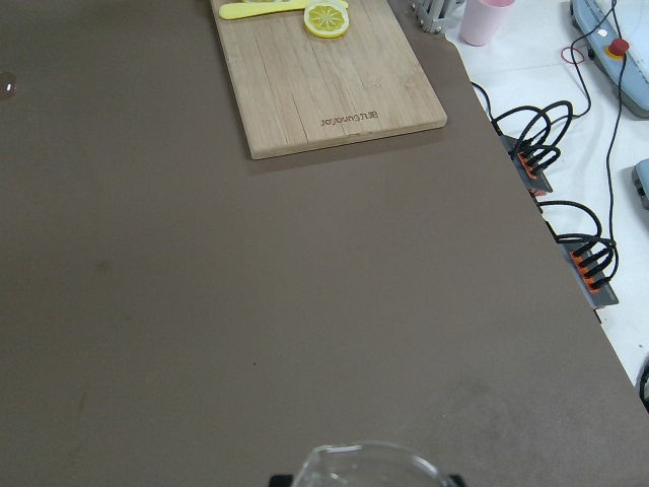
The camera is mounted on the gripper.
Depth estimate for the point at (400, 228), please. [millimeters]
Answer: Seen from the camera, the point at (400, 228) lies at a depth of 504 mm.
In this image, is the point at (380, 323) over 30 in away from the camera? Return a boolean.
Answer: false
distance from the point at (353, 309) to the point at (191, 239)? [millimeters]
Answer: The real-world distance between the point at (353, 309) and the point at (191, 239) is approximately 178 mm.
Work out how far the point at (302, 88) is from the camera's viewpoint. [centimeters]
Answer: The point at (302, 88) lies at roughly 56.3 cm from the camera.
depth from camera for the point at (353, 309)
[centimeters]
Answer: In this image, the depth of the point at (353, 309) is roughly 45.6 cm.
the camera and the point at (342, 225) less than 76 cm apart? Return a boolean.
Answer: true
